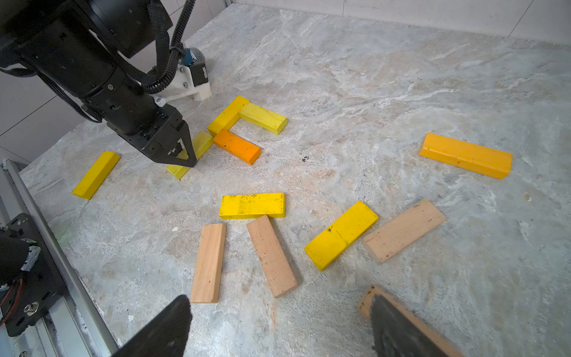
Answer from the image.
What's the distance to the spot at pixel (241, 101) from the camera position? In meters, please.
around 0.389 m
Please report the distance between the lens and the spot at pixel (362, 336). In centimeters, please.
around 20.0 cm
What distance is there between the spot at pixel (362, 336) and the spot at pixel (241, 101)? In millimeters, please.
around 383 mm
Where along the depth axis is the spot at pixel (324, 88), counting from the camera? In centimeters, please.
around 38.7 cm
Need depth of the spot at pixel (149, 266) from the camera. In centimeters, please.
around 27.6 cm
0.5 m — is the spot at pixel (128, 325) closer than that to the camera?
yep
